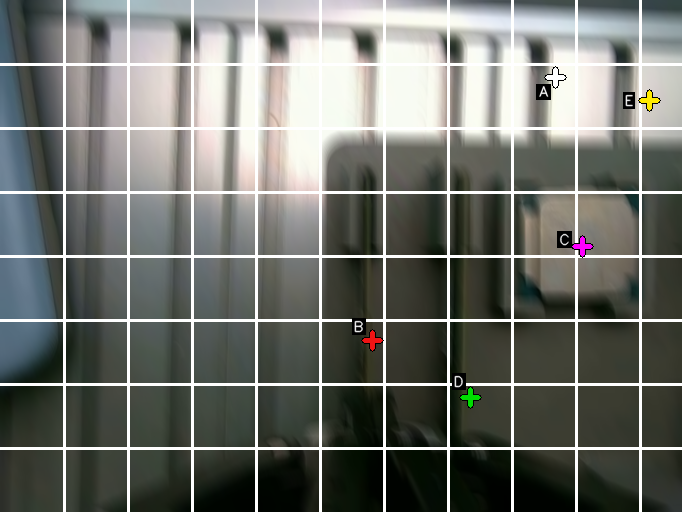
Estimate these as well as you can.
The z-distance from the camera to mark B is 0.183 meters.
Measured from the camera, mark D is 0.184 meters away.
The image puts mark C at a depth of 0.171 meters.
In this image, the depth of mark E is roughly 0.192 meters.
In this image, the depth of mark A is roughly 0.192 meters.
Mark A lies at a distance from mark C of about 0.082 meters.
